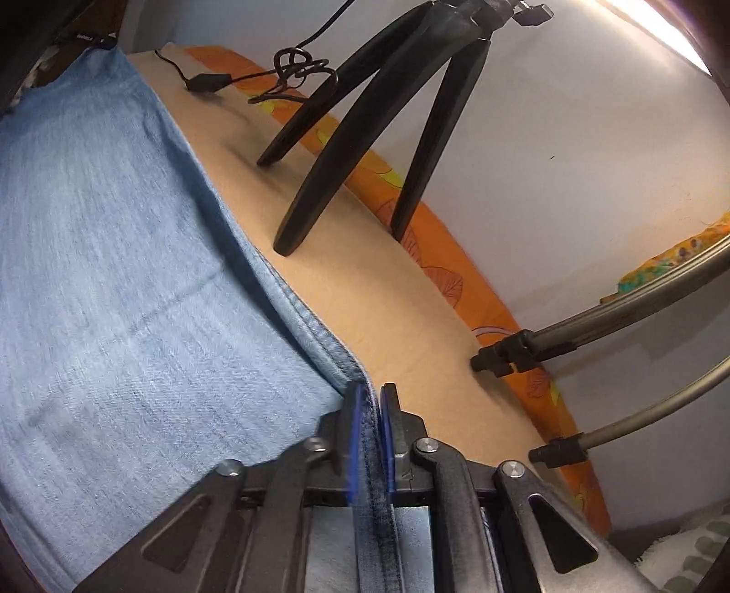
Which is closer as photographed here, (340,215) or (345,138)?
(345,138)

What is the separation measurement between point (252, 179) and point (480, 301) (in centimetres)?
20.8

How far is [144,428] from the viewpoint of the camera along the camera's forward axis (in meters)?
0.078

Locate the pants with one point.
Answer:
(113, 273)

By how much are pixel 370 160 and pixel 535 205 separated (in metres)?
0.159

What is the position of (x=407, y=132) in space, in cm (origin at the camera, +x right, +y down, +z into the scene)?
(3.8, -17.0, 22.5)

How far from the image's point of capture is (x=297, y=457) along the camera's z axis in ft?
0.225

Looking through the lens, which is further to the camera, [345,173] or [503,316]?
[503,316]

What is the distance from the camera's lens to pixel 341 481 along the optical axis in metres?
0.063

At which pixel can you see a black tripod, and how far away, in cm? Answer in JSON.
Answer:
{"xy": [365, 136], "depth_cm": 11.1}

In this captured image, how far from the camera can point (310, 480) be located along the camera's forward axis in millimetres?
63

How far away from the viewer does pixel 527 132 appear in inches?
6.45

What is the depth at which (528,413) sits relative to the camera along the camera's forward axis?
0.211 m

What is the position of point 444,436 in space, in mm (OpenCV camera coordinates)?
(47, 75, 155)

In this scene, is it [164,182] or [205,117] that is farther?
[205,117]

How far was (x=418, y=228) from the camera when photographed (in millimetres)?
233

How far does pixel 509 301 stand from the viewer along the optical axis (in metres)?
0.254

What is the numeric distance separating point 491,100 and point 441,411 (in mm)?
241
